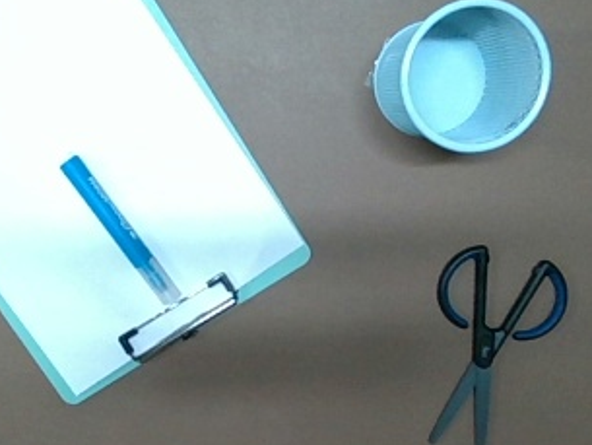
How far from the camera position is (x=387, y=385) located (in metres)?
0.58

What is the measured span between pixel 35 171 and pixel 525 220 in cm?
36.2

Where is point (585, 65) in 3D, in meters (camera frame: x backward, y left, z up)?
(-0.561, -0.206, 0.112)

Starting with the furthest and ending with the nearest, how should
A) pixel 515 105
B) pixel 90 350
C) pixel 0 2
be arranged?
pixel 90 350, pixel 0 2, pixel 515 105

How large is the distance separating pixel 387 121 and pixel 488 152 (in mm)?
78

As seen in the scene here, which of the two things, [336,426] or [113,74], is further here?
[336,426]

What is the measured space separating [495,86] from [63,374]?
14.82 inches

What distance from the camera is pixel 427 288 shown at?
0.57 m

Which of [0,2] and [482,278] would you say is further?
[482,278]

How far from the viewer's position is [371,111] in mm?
553

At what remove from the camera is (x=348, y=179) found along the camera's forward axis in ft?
1.83

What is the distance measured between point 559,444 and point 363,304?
19.3 centimetres

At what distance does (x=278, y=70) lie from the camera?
54.4cm

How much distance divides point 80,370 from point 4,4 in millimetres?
272

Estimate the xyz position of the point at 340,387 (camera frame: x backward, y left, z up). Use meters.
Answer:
(-0.578, -0.034, -0.127)

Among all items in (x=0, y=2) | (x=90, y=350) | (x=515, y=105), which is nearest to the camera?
(x=515, y=105)

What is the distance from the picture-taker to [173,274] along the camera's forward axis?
55.4cm

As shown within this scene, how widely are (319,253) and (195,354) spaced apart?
0.12 meters

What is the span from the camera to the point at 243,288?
0.56m

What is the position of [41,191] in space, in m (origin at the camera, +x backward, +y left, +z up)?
(-0.538, 0.186, 0.023)

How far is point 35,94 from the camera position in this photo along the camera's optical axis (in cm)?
52.9

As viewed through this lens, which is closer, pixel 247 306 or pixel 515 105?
pixel 515 105

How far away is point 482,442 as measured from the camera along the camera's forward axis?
23.22 inches
